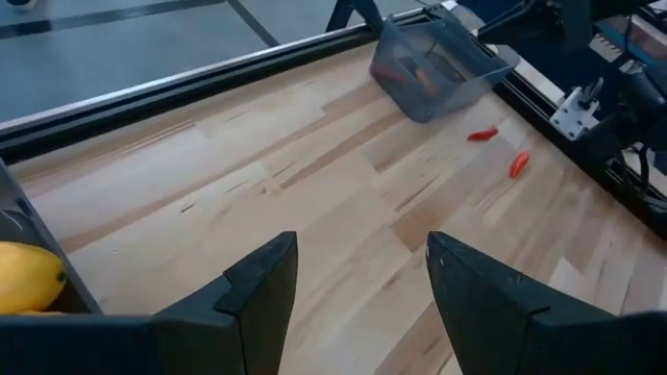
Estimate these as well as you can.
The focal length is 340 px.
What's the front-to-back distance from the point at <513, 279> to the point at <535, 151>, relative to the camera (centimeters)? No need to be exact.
Around 46 centimeters.
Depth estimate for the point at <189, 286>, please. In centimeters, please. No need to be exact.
Around 27 centimeters.
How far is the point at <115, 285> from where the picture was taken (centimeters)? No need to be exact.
Around 25 centimeters.
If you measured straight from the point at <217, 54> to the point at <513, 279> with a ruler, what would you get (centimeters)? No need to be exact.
Around 186 centimeters.
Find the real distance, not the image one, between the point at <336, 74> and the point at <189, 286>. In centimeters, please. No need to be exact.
Around 33 centimeters.
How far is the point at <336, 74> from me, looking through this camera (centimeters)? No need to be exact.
Around 47 centimeters.
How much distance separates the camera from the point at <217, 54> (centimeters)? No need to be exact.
Around 168 centimeters.
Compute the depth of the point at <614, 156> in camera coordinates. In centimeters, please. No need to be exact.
Around 52 centimeters.
